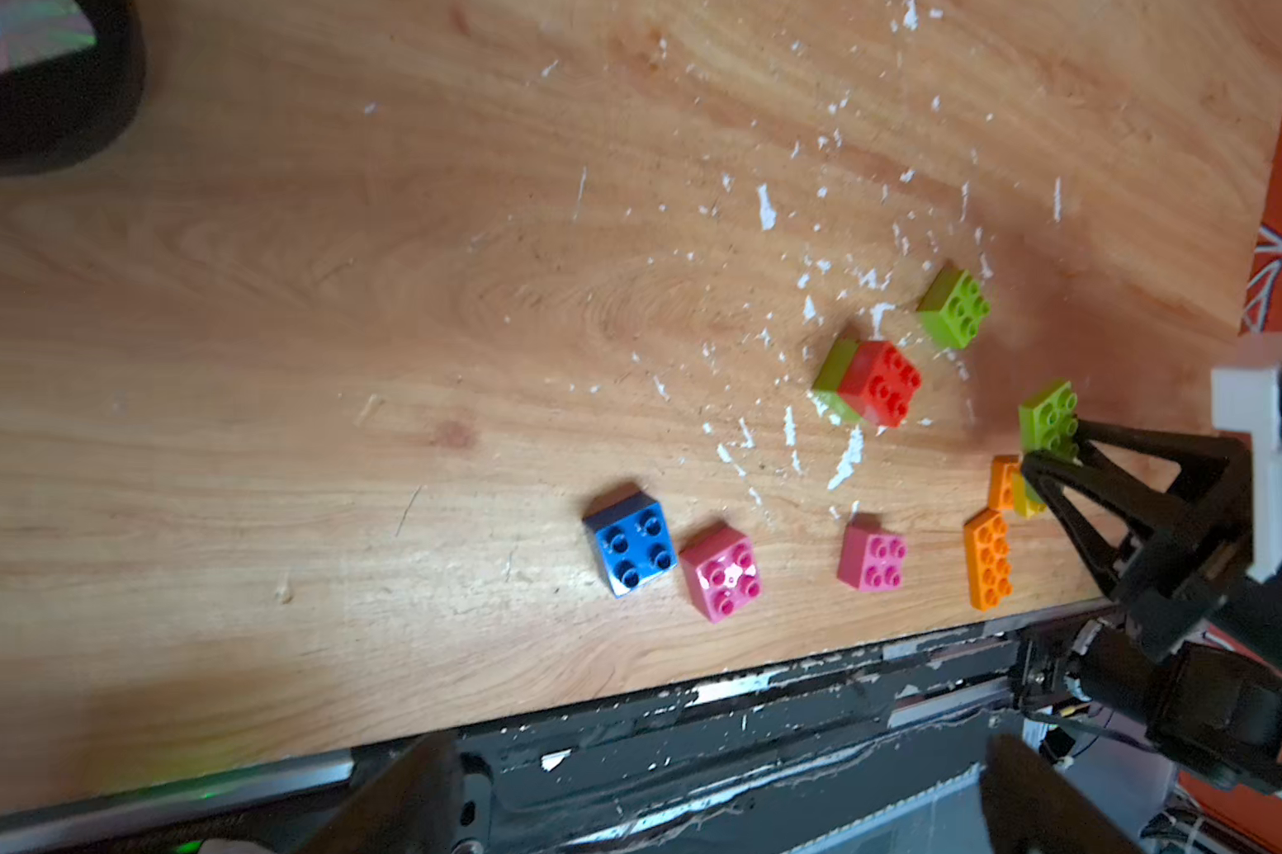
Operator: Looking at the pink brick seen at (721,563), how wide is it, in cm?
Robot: around 4 cm
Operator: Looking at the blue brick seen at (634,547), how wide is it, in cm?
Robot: around 3 cm
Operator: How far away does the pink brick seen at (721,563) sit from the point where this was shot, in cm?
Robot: around 27 cm
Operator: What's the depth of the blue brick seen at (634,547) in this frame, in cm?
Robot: around 24 cm
